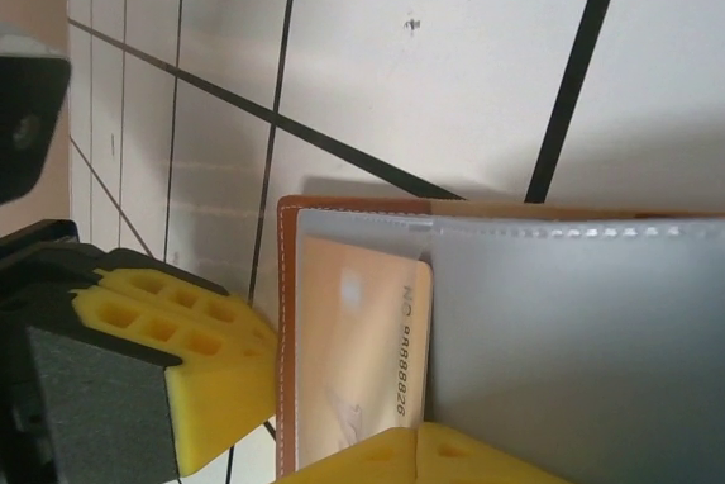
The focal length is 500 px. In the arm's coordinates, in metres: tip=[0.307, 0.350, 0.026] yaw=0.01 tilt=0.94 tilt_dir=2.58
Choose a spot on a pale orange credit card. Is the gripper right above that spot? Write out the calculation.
Pale orange credit card: pixel (363, 299)
Spot straight below the gripper: (466, 437)
Gap right in the image ≈ -0.018 m
Gap up in the image ≈ 0.028 m
Image right, in the arm's axes = (cos(yaw), sin(yaw)) = (cos(0.01), sin(0.01)) = (1.000, 0.010)
Image up, in the arm's axes = (-sin(yaw), cos(yaw)) = (-0.010, 1.000)
Move = gap right × image right + gap up × image up = -0.018 × (1.000, 0.010) + 0.028 × (-0.010, 1.000) = (-0.018, 0.028) m
Goal = tip + move = (0.307, 0.350) + (-0.018, 0.028) = (0.289, 0.378) m
Distance to move = √((-0.018)² + 0.028²) = 0.033 m
Lined up (within 0.02 m)? 0.033 ≥ 0.02, so no
